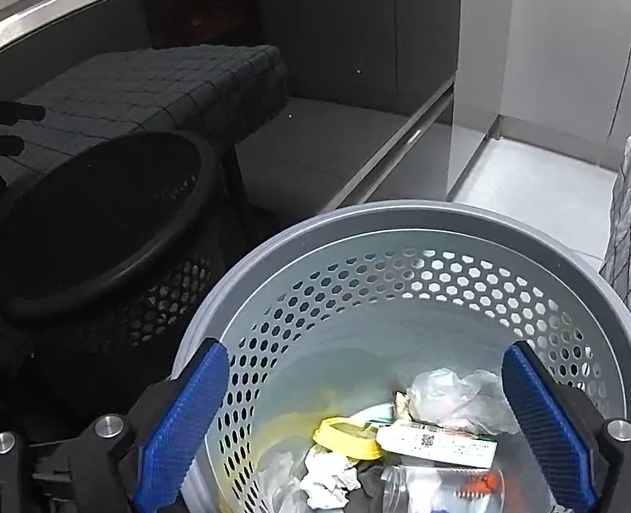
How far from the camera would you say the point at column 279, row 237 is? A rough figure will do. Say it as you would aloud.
two hundred seventy millimetres
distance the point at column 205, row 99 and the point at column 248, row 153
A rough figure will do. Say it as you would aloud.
sixty-three millimetres
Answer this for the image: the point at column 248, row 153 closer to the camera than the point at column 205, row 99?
no
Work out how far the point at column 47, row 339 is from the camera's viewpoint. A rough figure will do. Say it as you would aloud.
two hundred ten millimetres
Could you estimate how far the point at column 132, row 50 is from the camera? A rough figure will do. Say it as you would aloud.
one hundred eighty-three millimetres
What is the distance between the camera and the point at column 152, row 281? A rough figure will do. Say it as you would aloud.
two hundred seventy-three millimetres
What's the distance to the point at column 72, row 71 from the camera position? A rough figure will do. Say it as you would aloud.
one hundred sixty-one millimetres
